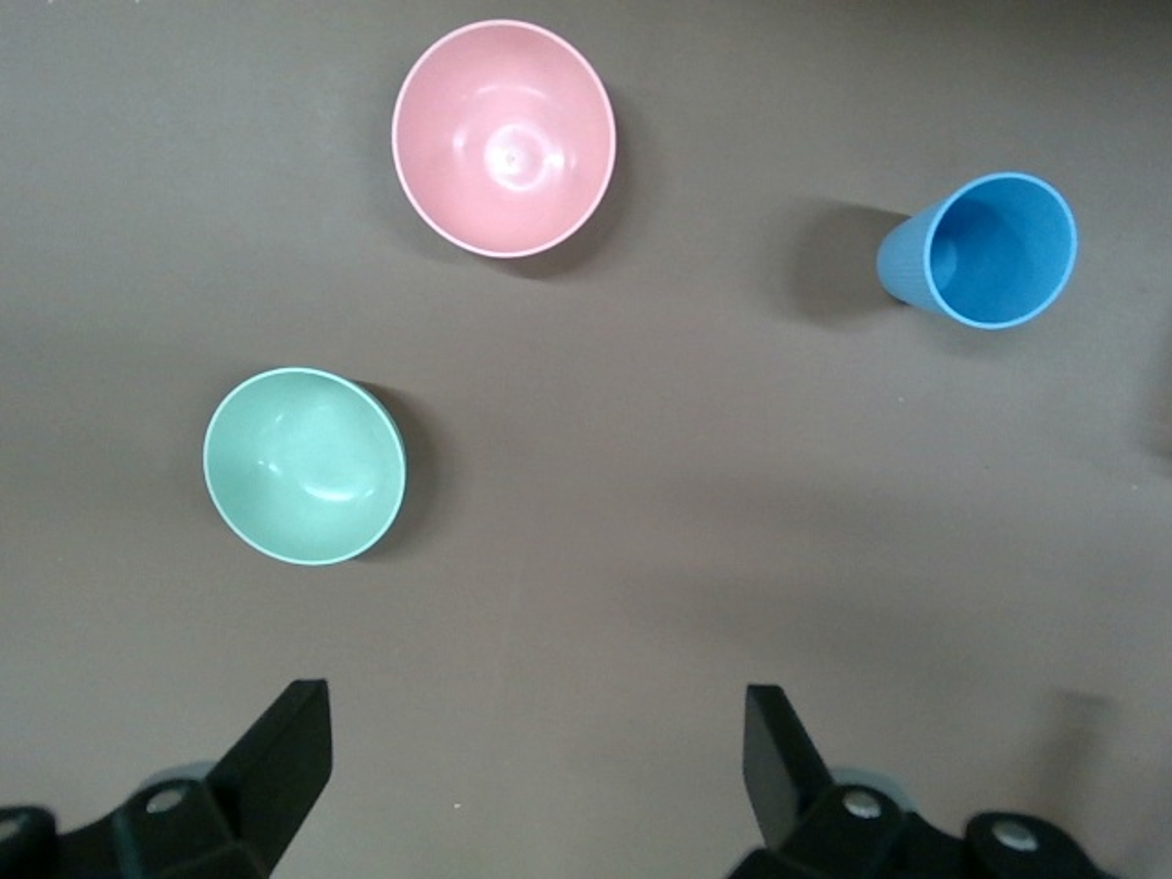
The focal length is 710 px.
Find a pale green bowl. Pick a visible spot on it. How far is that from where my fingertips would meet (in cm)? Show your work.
Where the fingertips would meet: at (544, 700), depth ≈ 16.4 cm
Pale green bowl: at (304, 464), depth ≈ 52.1 cm
Ahead = object depth − fingertip depth = 52.1 − 16.4 = 35.7 cm
Right of the fingertips ≈ -20.0 cm
Down from the fingertips ≈ -4.4 cm
Total distance = √(ahead² + right² + down²) = √(35.7² + (-20.0)² + (-4.4)²) = 41.2 cm
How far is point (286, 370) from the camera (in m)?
0.453
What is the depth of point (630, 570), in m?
0.537
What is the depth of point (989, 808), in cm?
57.0
